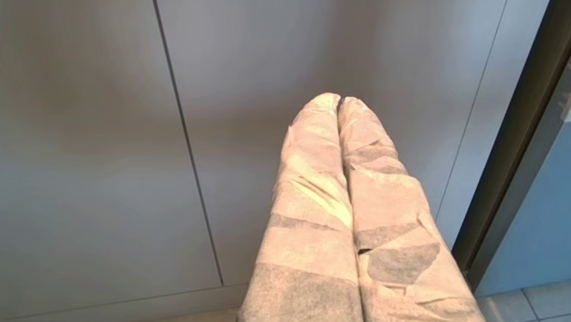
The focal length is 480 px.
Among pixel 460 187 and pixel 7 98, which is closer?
pixel 7 98

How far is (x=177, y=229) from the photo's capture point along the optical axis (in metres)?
0.906

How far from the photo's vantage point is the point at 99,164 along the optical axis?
746 mm

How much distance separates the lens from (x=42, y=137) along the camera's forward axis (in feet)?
2.257

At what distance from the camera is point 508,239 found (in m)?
0.978

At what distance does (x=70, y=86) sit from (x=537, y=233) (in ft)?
2.930

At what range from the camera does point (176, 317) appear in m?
1.158

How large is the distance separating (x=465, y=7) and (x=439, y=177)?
0.368 m

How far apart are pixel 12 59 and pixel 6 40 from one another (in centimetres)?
2.6

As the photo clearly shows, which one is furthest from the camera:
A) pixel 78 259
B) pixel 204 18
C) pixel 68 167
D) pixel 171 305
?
pixel 171 305

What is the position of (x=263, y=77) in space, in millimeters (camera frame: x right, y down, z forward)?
(-32, -117, 674)

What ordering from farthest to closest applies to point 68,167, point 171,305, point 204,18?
point 171,305, point 68,167, point 204,18

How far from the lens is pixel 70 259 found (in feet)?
3.008

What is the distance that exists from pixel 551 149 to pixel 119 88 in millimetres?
663

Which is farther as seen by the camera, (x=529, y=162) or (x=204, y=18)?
(x=529, y=162)

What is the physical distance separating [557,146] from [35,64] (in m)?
0.768

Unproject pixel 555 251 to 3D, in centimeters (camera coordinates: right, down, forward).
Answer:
(58.8, 19.6, 106.3)

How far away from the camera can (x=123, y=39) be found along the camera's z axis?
0.593m

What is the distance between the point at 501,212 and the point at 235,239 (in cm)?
52.4

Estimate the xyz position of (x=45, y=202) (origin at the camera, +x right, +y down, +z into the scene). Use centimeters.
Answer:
(-38.4, 6.5, 78.9)

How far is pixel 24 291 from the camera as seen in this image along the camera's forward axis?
3.190 ft

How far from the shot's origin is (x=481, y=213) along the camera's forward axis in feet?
3.393

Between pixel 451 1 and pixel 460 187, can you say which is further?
pixel 460 187
